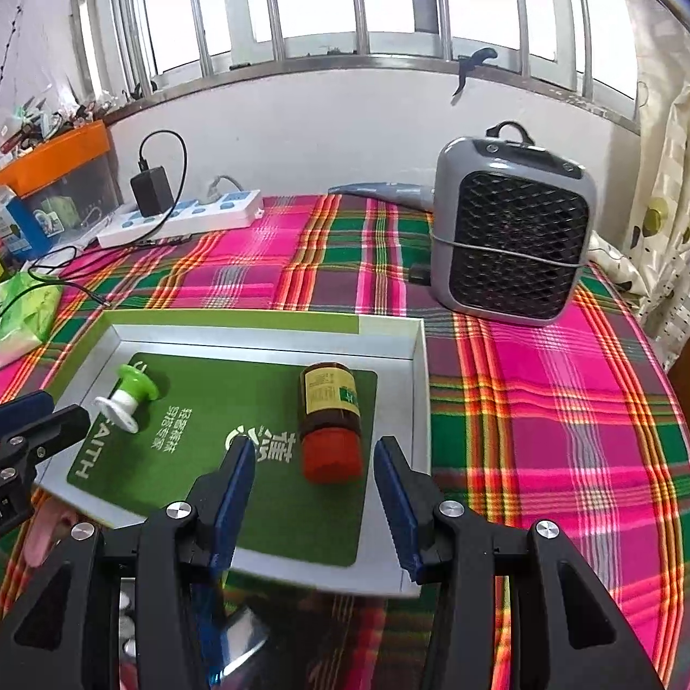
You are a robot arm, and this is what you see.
> how long is the brown bottle actually, not in the image
Looks like 6.1 centimeters.
> Is it the plaid cloth or the brown bottle that's farther from the camera?
The plaid cloth, by depth.
> Give your best guess for how wide the brown bottle is.
My estimate is 2.8 centimeters.
> From this vantage point, how far off is the grey heater?
It's 16.9 centimeters away.
